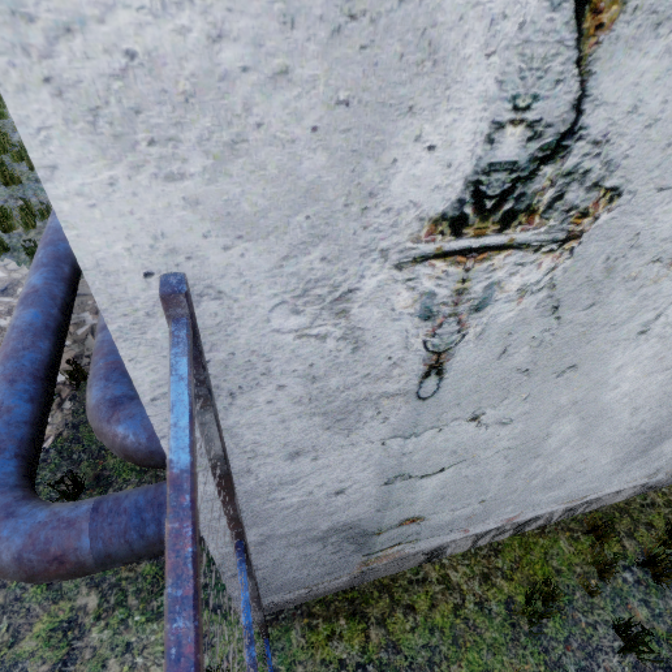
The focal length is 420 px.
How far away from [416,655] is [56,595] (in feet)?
11.2

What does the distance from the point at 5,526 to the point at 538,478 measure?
13.8 ft

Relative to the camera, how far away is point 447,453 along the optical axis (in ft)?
8.46

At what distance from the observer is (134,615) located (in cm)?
393

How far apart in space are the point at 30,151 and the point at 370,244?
34.1 inches

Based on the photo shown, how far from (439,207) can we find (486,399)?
1.29m

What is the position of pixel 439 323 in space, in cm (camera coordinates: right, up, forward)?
(42, 5, 167)

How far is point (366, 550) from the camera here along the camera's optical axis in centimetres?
347

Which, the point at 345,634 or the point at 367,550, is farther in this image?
the point at 345,634

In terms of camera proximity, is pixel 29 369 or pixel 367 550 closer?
pixel 367 550

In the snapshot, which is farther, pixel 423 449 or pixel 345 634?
pixel 345 634

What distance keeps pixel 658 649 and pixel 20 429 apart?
20.8 feet

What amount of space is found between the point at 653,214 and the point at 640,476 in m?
3.95

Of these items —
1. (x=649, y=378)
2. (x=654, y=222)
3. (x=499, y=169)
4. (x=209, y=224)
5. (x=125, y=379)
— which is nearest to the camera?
(x=209, y=224)

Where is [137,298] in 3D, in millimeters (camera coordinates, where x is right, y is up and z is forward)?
(-571, 107, 1205)

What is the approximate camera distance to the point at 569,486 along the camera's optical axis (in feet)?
12.7

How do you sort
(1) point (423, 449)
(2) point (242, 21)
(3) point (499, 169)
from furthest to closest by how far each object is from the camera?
1. (1) point (423, 449)
2. (3) point (499, 169)
3. (2) point (242, 21)

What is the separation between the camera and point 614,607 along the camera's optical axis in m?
4.16

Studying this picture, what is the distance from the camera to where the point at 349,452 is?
7.25ft

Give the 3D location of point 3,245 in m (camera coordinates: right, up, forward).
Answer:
(-6.10, 1.66, 7.69)

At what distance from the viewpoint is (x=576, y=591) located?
424cm

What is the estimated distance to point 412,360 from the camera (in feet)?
5.87

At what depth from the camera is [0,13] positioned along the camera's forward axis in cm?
73
